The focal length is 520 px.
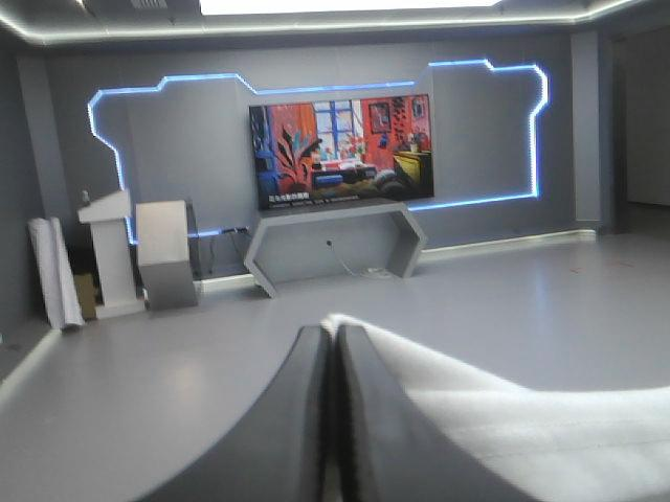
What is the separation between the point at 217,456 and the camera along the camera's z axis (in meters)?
0.072

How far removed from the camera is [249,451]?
70mm
